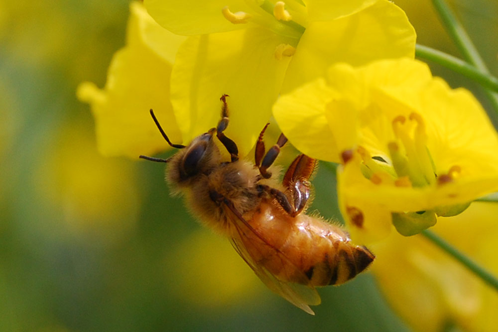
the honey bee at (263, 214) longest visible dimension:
0.013 m
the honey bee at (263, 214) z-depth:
0.061 m
